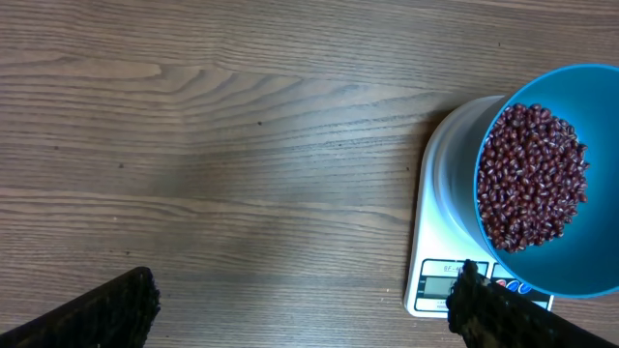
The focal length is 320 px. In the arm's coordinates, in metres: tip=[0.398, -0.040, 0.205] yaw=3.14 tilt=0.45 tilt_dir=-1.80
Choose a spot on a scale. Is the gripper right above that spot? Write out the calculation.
Scale: at (446, 246)
Going straight down, the gripper lands at: (285, 205)
Gap right in the image ≈ 0.152 m
Gap up in the image ≈ -0.037 m
Image right, in the arm's axes = (cos(yaw), sin(yaw)) = (cos(3.14), sin(3.14)) = (-1.000, 0.002)
Image up, in the arm's axes = (-sin(yaw), cos(yaw)) = (-0.002, -1.000)
Move = gap right * image right + gap up * image up = 0.152 * (-1.000, 0.002) + (-0.037) * (-0.002, -1.000) = (-0.152, 0.037) m
Goal = tip + move = (0.398, -0.040) + (-0.152, 0.037) = (0.246, -0.003) m
Length of the move = sqrt((-0.152)^2 + 0.037^2) = 0.156 m
Lined up (within 0.02 m)? 0.156 >= 0.02, so no
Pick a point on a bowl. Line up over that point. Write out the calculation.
Bowl: at (566, 267)
Going straight down, the gripper lands at: (285, 205)
Gap right in the image ≈ 0.227 m
Gap up in the image ≈ -0.044 m
Image right, in the arm's axes = (cos(yaw), sin(yaw)) = (cos(3.14), sin(3.14)) = (-1.000, 0.002)
Image up, in the arm's axes = (-sin(yaw), cos(yaw)) = (-0.002, -1.000)
Move = gap right * image right + gap up * image up = 0.227 * (-1.000, 0.002) + (-0.044) * (-0.002, -1.000) = (-0.227, 0.044) m
Goal = tip + move = (0.398, -0.040) + (-0.227, 0.044) = (0.171, 0.004) m
Length of the move = sqrt((-0.227)^2 + 0.044^2) = 0.231 m
Already lined up (within 0.02 m)? 0.231 >= 0.02, so no
